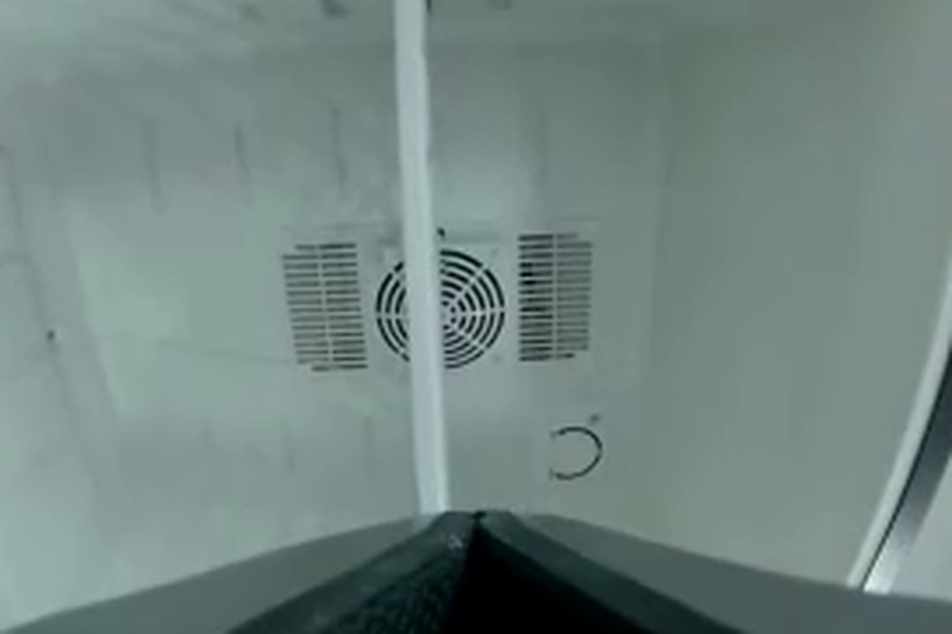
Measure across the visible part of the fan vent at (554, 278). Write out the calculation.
Physical size ≈ 8.4 cm
Edge pixels: (554, 232), (554, 359)
Size in pixels = 359 − 232 = 127 px
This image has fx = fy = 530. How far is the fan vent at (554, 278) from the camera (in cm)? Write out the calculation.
Distance = focal length × physical size / size in pixels = 530 × 8.4 / 127 = 35.1 cm
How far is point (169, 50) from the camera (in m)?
0.266
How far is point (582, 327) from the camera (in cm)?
33.8
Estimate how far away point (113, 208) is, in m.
0.297
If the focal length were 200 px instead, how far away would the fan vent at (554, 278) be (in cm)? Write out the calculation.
Distance = focal length × physical size / size in pixels = 200 × 8.4 / 127 = 13.2 cm
